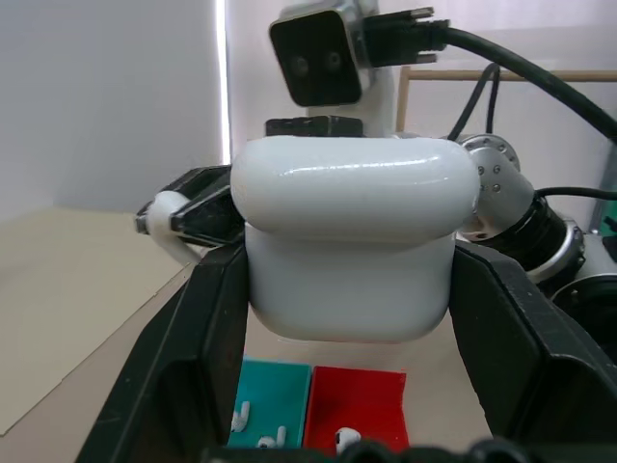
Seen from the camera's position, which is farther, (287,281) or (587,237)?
(587,237)

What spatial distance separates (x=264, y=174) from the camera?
76mm

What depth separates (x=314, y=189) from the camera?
0.076m

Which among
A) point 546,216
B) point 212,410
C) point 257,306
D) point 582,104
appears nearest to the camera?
point 212,410

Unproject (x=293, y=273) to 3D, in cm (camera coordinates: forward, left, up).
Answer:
(8.9, 0.4, -1.0)

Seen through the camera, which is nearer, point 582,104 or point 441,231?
point 441,231

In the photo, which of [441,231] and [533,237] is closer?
[441,231]

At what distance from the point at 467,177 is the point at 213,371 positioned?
60mm

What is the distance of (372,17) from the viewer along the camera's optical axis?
14.8 centimetres

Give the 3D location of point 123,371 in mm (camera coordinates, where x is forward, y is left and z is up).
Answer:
(61, 30, -23)

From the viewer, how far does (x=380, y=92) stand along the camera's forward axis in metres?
0.160

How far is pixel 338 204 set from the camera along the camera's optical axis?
0.076 meters

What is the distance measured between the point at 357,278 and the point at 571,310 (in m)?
0.232

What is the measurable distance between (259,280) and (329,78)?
100 millimetres

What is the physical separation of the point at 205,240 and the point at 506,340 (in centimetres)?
8.8

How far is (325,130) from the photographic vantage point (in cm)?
15.4

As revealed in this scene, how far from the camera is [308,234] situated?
8.1 centimetres

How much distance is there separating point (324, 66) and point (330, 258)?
0.099 m

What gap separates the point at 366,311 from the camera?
90 mm

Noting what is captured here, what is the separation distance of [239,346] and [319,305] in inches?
0.82

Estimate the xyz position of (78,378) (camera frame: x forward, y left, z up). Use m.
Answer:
(0.317, 0.195, -0.124)

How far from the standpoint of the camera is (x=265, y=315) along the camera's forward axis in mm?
95

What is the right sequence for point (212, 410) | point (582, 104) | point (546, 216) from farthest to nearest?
point (546, 216) > point (582, 104) > point (212, 410)
